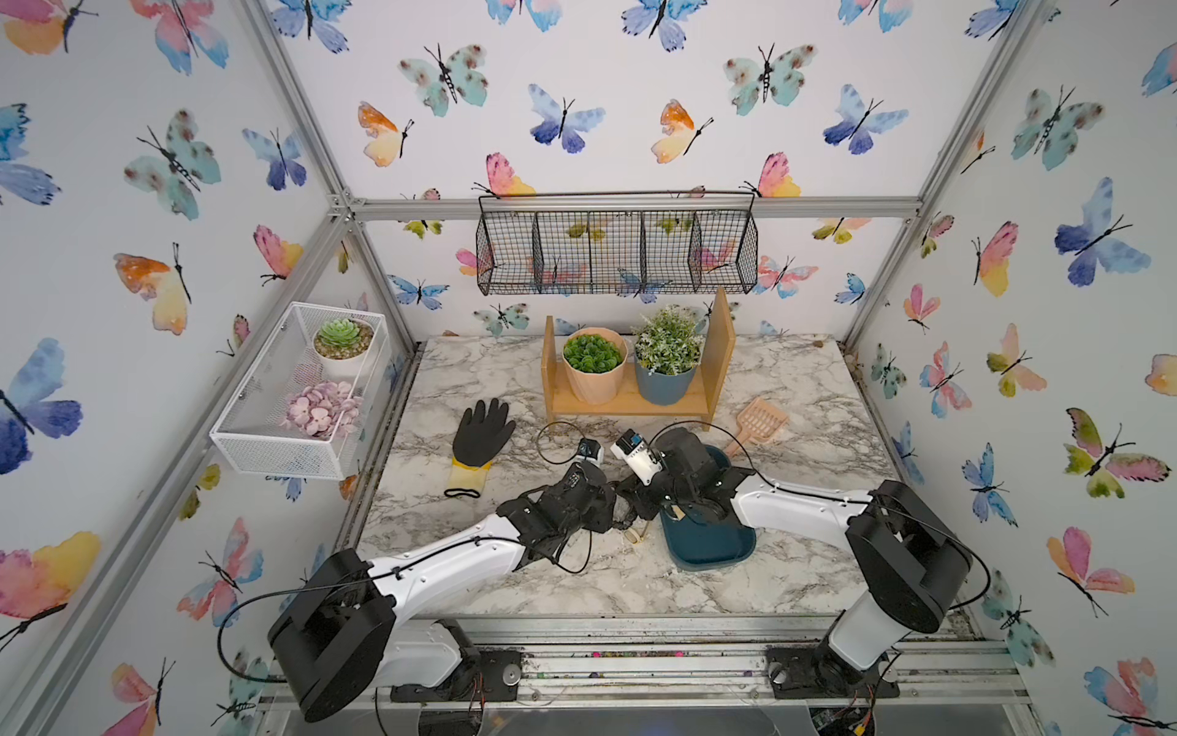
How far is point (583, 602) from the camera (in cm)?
82.9
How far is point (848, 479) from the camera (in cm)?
98.5
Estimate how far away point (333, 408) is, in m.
0.65
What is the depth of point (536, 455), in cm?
101.9
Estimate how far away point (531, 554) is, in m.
0.59
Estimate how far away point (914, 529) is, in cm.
50.5
